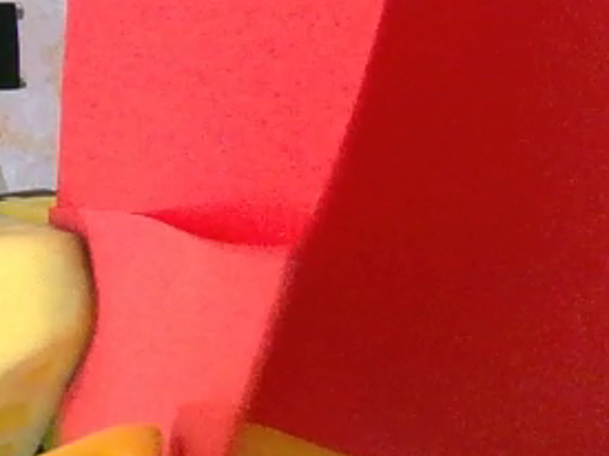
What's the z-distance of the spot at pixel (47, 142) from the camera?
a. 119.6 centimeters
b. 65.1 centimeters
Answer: b. 65.1 centimeters
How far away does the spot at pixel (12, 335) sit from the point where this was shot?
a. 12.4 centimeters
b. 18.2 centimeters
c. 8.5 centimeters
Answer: a. 12.4 centimeters
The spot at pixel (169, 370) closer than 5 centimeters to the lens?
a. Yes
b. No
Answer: b. No
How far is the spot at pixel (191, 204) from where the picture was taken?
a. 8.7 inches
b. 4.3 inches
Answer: b. 4.3 inches
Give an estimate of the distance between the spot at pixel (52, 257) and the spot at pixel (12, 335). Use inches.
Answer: 0.5 inches.
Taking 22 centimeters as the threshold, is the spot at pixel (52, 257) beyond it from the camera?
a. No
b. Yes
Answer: a. No
